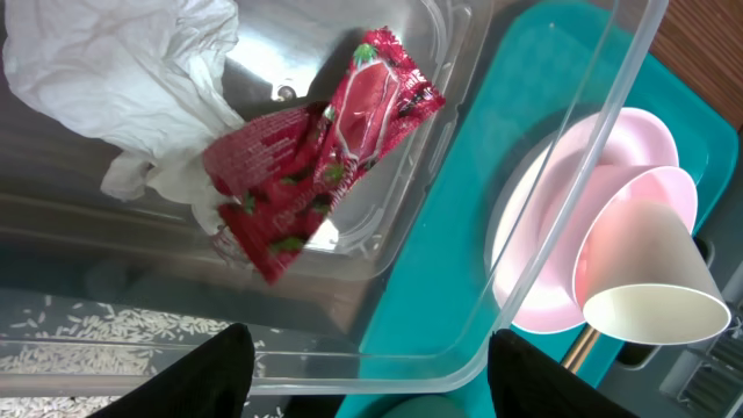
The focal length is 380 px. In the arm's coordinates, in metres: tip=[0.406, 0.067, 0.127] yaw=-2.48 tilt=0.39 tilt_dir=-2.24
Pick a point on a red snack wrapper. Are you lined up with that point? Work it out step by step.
Red snack wrapper: pixel (287, 164)
Where the gripper would land: (310, 240)
Error right in the image: about -0.003 m
Error up in the image: about 0.025 m
Image right, in the arm's axes = (cos(yaw), sin(yaw)) = (cos(-2.48), sin(-2.48)) = (-0.789, -0.614)
Image up, in the arm's axes = (-sin(yaw), cos(yaw)) = (0.614, -0.789)
Move = error right * image right + error up * image up = -0.003 * (-0.789, -0.614) + 0.025 * (0.614, -0.789) = (0.018, -0.018) m
New position = tip + move = (0.406, 0.067) + (0.018, -0.018) = (0.424, 0.049) m
Distance to move = sqrt(0.018^2 + (-0.018)^2) = 0.025 m
Lined up (within 0.02 m)? 0.025 >= 0.02, so no
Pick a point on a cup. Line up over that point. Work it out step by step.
Cup: pixel (651, 302)
Where the gripper would land: (310, 240)
Error right in the image: about 0.225 m
Error up in the image: about -0.079 m
Image right, in the arm's axes = (cos(yaw), sin(yaw)) = (cos(-2.48), sin(-2.48)) = (-0.789, -0.614)
Image up, in the arm's axes = (-sin(yaw), cos(yaw)) = (0.614, -0.789)
Move = error right * image right + error up * image up = 0.225 * (-0.789, -0.614) + (-0.079) * (0.614, -0.789) = (-0.226, -0.076) m
New position = tip + move = (0.406, 0.067) + (-0.226, -0.076) = (0.180, -0.009) m
Distance to move = sqrt((-0.226)^2 + (-0.076)^2) = 0.238 m
Lined up before moving (within 0.02 m)? 0.238 >= 0.02, so no
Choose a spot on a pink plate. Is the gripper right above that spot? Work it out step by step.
Pink plate: pixel (641, 145)
Where the gripper would land: (310, 240)
Error right in the image: about 0.274 m
Error up in the image: about 0.011 m
Image right, in the arm's axes = (cos(yaw), sin(yaw)) = (cos(-2.48), sin(-2.48)) = (-0.789, -0.614)
Image up, in the arm's axes = (-sin(yaw), cos(yaw)) = (0.614, -0.789)
Move = error right * image right + error up * image up = 0.274 * (-0.789, -0.614) + 0.011 * (0.614, -0.789) = (-0.209, -0.177) m
New position = tip + move = (0.406, 0.067) + (-0.209, -0.177) = (0.197, -0.110) m
Distance to move = sqrt((-0.209)^2 + (-0.177)^2) = 0.274 m
Lined up (within 0.02 m)? 0.274 >= 0.02, so no
